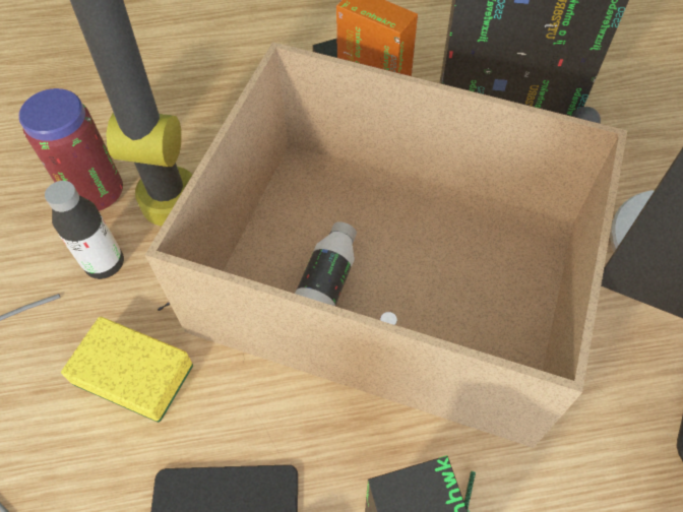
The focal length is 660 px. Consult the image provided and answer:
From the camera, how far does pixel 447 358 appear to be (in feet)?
1.86

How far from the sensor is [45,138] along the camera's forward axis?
720 mm

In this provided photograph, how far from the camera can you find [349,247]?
761 mm

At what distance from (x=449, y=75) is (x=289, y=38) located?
274 millimetres

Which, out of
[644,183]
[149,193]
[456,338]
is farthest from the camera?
[644,183]

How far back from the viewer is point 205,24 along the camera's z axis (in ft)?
3.35

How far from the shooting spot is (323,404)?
707 mm

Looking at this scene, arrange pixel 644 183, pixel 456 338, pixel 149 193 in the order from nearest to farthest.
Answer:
1. pixel 456 338
2. pixel 149 193
3. pixel 644 183

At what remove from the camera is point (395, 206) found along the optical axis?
83.6 cm

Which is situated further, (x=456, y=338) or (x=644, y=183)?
(x=644, y=183)

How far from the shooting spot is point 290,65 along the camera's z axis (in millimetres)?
763

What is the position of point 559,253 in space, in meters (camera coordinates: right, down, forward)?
(0.266, -0.003, 0.797)

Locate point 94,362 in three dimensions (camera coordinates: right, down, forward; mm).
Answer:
(-258, 111, 698)

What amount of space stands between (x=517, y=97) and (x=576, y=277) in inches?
12.71

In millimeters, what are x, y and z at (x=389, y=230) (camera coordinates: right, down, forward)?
(60, -32, 818)

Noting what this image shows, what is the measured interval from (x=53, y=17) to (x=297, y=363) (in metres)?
0.70

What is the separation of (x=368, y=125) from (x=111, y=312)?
37.4 cm

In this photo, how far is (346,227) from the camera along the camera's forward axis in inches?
30.51

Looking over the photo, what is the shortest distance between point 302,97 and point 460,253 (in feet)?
0.89

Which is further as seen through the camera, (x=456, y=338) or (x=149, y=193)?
(x=149, y=193)

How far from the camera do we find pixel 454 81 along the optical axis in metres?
0.88

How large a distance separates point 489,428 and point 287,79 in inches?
17.98
